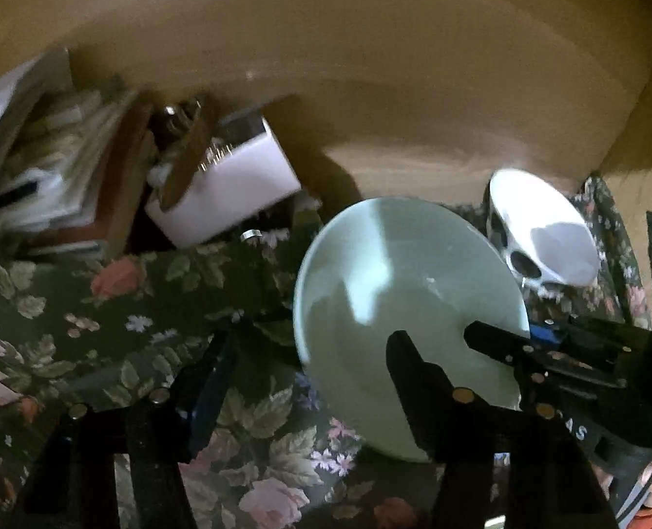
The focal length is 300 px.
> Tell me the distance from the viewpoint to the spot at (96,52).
0.097 meters
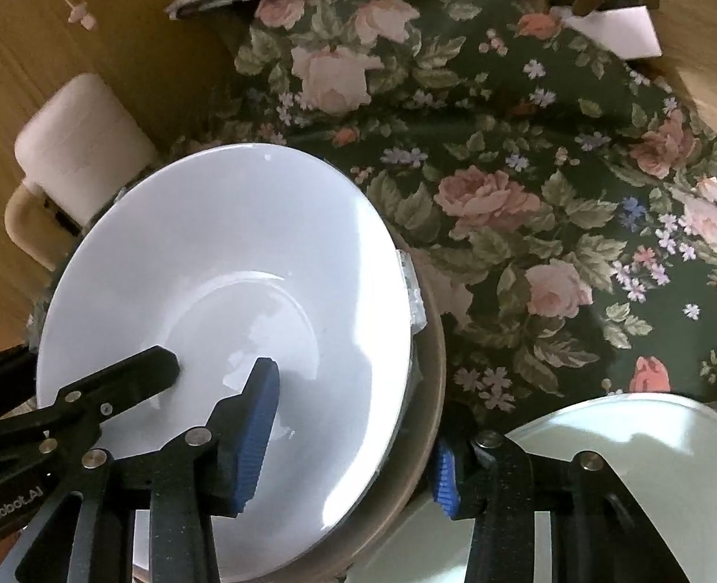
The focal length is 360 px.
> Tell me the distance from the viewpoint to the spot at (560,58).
0.135 meters
